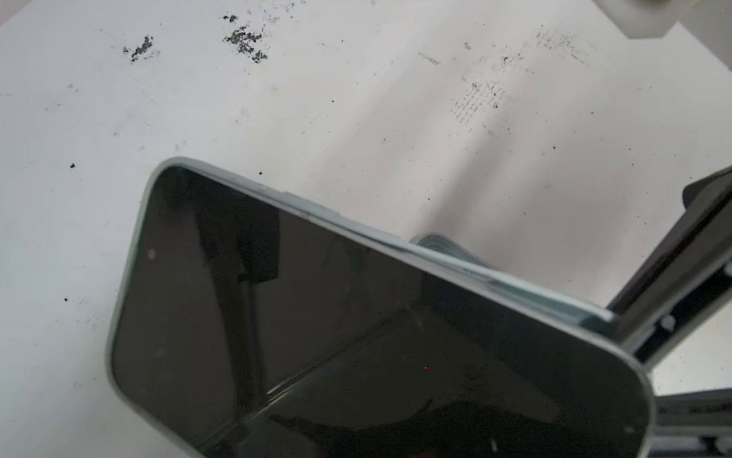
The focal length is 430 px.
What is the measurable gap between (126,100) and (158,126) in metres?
0.044

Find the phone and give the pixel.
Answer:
[383,389]

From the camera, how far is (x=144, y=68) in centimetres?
41.2

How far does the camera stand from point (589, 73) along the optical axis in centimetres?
32.9

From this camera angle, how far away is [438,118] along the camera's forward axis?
335mm

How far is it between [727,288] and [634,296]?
20 millimetres

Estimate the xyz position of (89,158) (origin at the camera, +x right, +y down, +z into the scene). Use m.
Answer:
(-0.209, -0.048, 0.376)

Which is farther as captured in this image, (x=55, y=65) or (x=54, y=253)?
(x=55, y=65)

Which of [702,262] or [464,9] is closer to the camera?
[702,262]

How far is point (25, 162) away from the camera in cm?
38.5

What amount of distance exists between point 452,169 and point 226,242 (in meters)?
0.222

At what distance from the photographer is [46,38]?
45.0 centimetres

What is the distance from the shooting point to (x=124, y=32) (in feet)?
1.435

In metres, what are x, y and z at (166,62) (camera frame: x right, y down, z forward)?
(-0.165, -0.130, 0.411)

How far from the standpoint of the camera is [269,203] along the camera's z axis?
0.368 ft

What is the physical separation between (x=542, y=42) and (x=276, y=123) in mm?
225

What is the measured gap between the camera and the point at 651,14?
0.102 m

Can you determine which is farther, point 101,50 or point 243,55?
point 101,50
